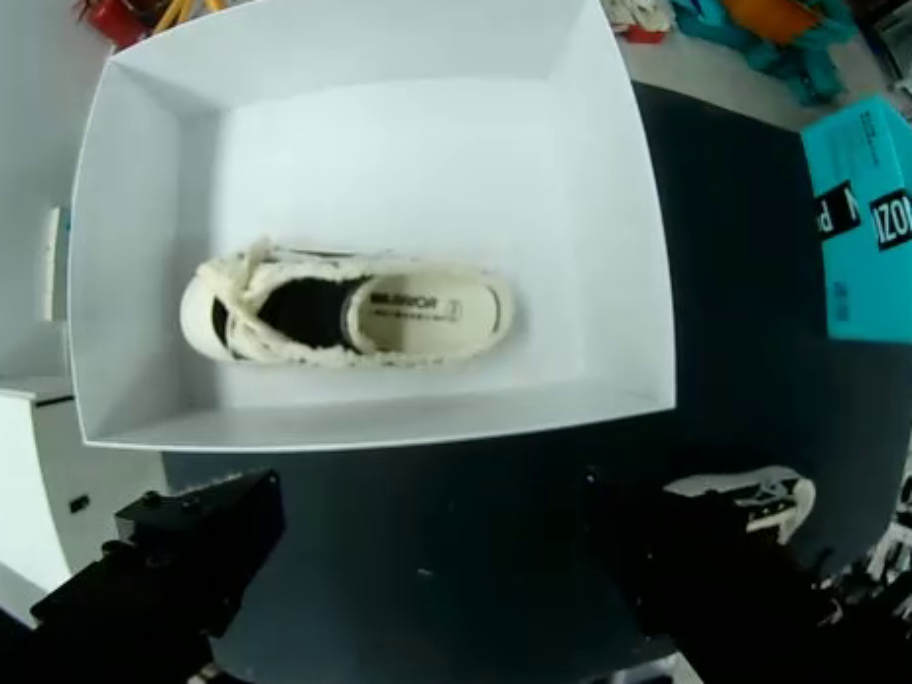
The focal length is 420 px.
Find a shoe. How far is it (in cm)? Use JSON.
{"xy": [262, 306], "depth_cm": 27.9}
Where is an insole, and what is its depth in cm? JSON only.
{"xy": [424, 312], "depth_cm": 31.7}
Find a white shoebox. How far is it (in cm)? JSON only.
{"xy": [450, 119], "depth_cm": 33.9}
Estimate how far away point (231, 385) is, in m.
0.335
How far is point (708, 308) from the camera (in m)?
0.350
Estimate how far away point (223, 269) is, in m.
0.268
